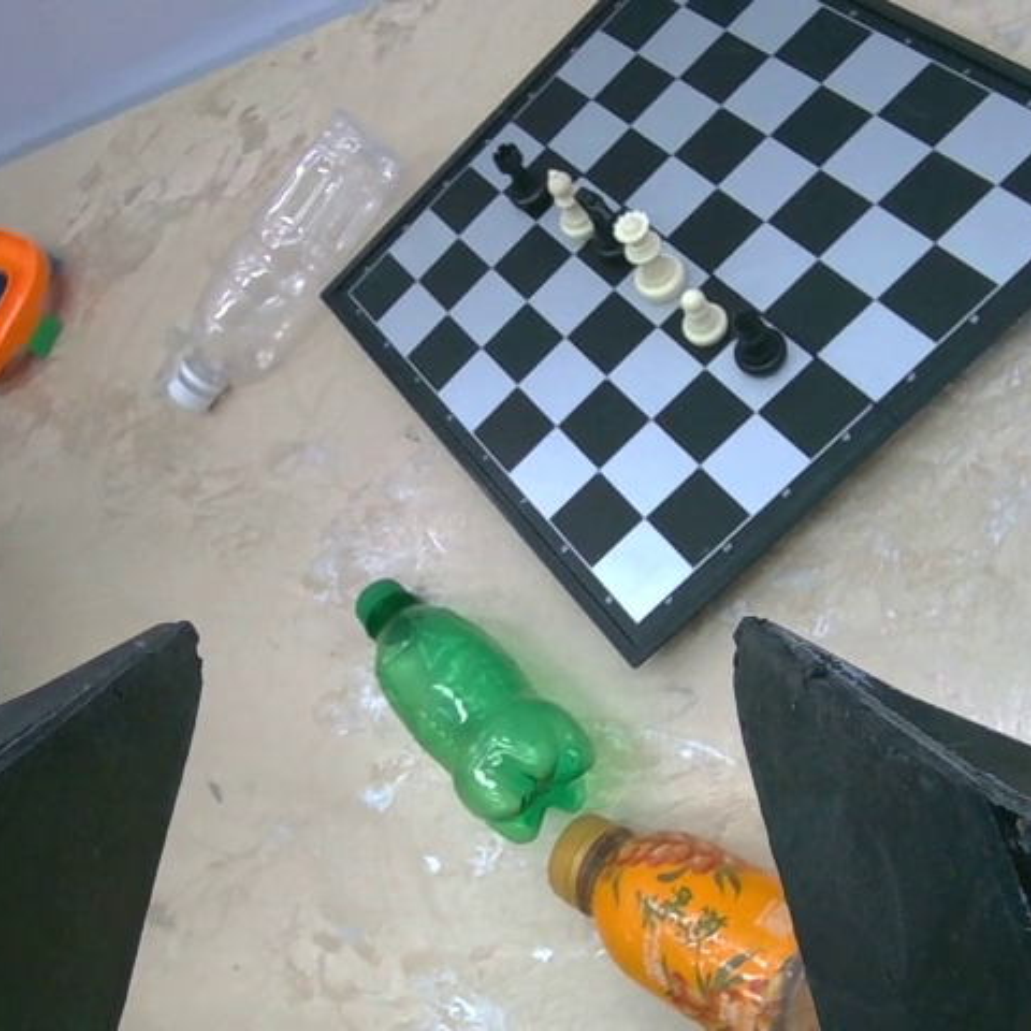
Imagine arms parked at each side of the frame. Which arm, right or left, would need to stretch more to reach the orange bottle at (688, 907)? left
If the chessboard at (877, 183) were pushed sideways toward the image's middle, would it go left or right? left
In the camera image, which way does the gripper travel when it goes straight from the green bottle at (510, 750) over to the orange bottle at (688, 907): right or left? right
